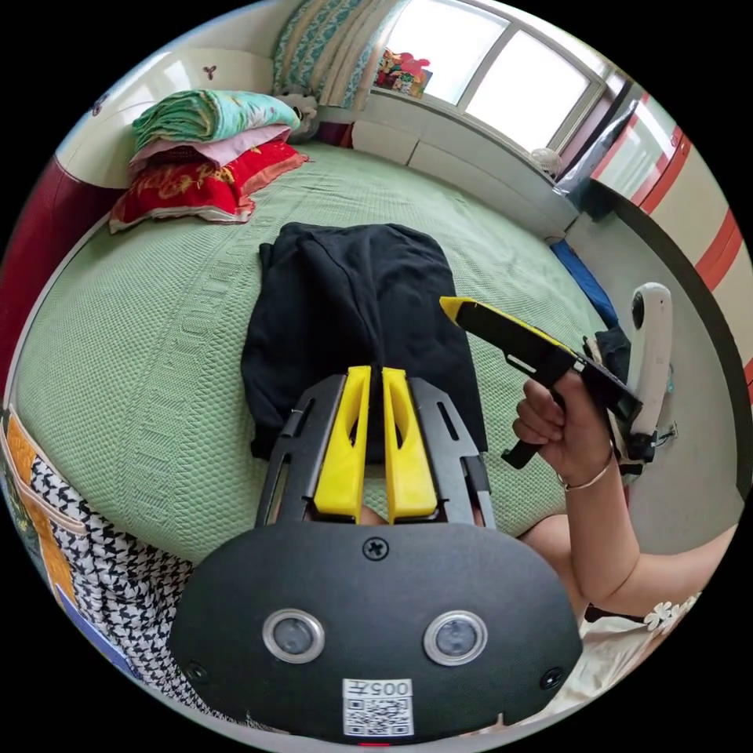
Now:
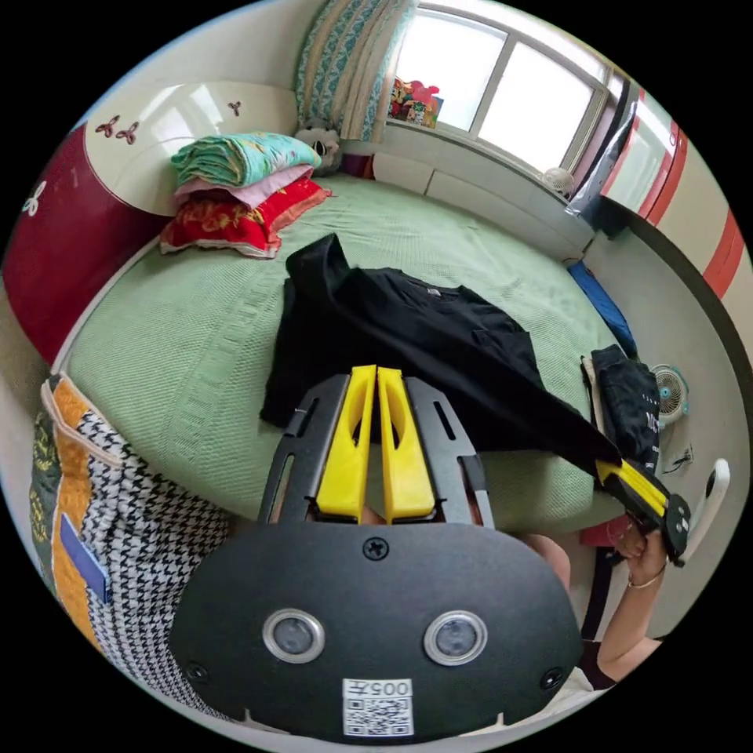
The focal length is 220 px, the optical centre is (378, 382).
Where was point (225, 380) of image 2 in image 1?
[190, 395]
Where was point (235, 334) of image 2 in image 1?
[199, 323]
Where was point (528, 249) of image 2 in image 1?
[513, 226]
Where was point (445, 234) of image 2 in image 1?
[437, 204]
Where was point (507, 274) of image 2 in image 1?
[504, 249]
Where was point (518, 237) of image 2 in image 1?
[502, 213]
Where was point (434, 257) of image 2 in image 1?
[435, 227]
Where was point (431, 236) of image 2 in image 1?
[425, 205]
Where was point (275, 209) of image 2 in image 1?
[248, 168]
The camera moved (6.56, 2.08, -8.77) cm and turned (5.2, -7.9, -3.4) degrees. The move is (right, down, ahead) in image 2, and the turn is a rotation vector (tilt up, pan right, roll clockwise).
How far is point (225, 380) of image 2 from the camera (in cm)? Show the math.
Same point in image 1: (190, 395)
Lens distortion: too large to triangulate
Estimated depth ≈ 26.6 cm
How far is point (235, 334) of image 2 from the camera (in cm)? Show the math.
Same point in image 1: (199, 323)
Lens distortion: too large to triangulate
Estimated depth ≈ 29.8 cm
